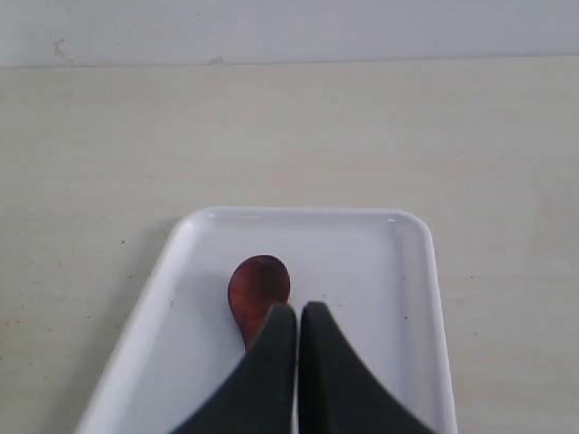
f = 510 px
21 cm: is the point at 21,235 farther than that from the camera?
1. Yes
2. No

1. Yes

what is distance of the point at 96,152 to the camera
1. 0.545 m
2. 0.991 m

1. 0.545 m

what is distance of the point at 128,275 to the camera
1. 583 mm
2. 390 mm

2. 390 mm

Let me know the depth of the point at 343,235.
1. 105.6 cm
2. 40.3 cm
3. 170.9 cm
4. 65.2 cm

2. 40.3 cm

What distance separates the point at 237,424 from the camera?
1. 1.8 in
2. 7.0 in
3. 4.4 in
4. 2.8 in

4. 2.8 in

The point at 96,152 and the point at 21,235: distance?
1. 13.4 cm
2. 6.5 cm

1. 13.4 cm

